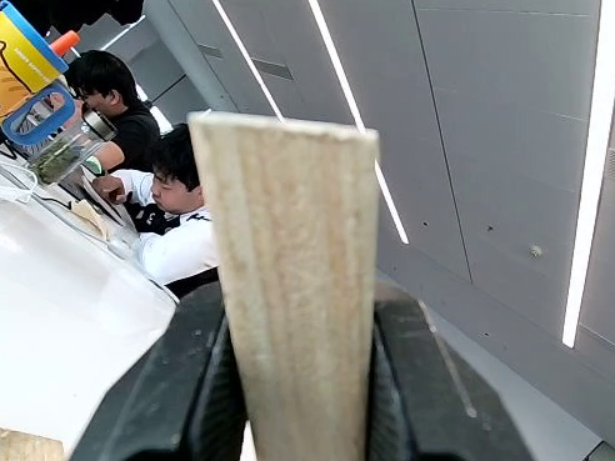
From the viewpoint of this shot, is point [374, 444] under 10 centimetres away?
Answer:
yep
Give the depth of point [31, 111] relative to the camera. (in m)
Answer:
~0.512 metres
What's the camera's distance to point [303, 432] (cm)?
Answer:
~6.9 centimetres
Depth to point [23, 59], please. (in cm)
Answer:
~44.4 centimetres
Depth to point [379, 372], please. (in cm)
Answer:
~6.2 centimetres
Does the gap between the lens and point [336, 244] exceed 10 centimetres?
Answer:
nope
